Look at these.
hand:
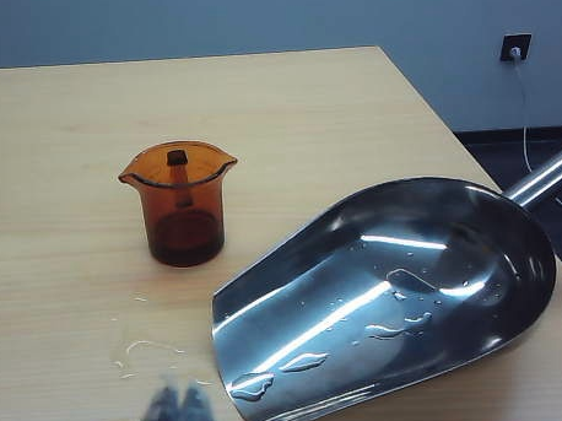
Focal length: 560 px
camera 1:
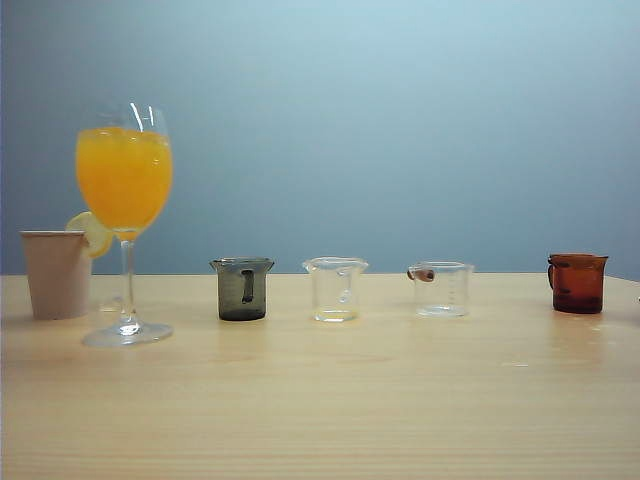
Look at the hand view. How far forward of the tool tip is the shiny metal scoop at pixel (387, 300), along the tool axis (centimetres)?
16.3
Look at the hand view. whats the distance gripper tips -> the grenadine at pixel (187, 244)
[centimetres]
24.6
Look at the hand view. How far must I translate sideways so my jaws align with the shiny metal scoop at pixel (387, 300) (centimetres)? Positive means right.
8.8
